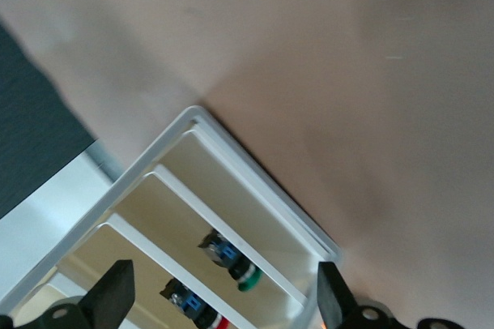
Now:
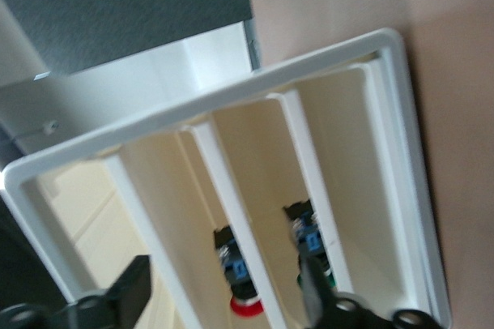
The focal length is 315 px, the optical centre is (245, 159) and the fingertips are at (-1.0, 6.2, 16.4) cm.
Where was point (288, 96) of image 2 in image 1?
[157, 169]
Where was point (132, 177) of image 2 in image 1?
[77, 283]
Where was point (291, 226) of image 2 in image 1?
[209, 252]
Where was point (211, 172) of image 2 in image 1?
[135, 244]
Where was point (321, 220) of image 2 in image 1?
[224, 234]
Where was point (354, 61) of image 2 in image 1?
[184, 131]
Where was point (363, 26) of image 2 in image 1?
[177, 110]
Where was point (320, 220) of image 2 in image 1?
[223, 234]
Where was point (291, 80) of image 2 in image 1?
[153, 160]
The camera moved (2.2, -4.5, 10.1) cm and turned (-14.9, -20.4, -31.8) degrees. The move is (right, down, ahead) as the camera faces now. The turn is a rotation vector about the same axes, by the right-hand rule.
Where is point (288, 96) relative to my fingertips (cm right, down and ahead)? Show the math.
Match in image 1: (157, 169)
Lens distortion: small
With the camera's turn undone = (157, 169) rotated by (14.9, 20.4, 31.8) degrees = (296, 72)
Parallax in y = 72 - 96 = -24 px
Pixels from centre = 72 - 159 = -87 px
Depth = (focal length * move down - pixels from centre * move ahead) / parallax = (315 * (-4.5) - (-87) * 10.1) / (-24) = (-1417.5 - (-878.7)) / (-24) = -538.8 / (-24) = 22.4 cm
Right of the camera = (x - centre x) * depth / focal length = (288 - 245) * 22.4 / 315 = 3.1 cm
Down from the camera = (y - centre y) * depth / focal length = (96 - 159) * 22.4 / 315 = -4.5 cm
Offset = (right, down, depth) - fingertips = (3.1, -4.5, 22.4) - (-1.0, 6.2, 16.4) = (4.1, -10.7, 6.0) cm
Would the fingertips close on that exact spot? no
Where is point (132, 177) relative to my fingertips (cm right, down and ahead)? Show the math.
Match in image 1: (77, 283)
Lens distortion: small
With the camera's turn undone = (77, 283) rotated by (14.9, 20.4, 31.8) degrees = (189, 128)
Parallax in x = 189 - 132 = 57 px
Pixels from centre = 189 - 245 = -56 px
Depth = (focal length * move right - pixels from centre * move ahead) / parallax = (315 * 2.2 - (-56) * 10.1) / 57 = (693 - (-565.6)) / 57 = 1258.6 / 57 = 22.1 cm
Right of the camera = (x - centre x) * depth / focal length = (132 - 245) * 22.1 / 315 = -7.9 cm
Down from the camera = (y - centre y) * depth / focal length = (177 - 159) * 22.1 / 315 = 1.3 cm
Offset = (right, down, depth) - fingertips = (-7.9, 1.3, 22.1) - (-1.0, 6.2, 16.4) = (-6.9, -4.9, 5.7) cm
Would the fingertips close on that exact spot? no
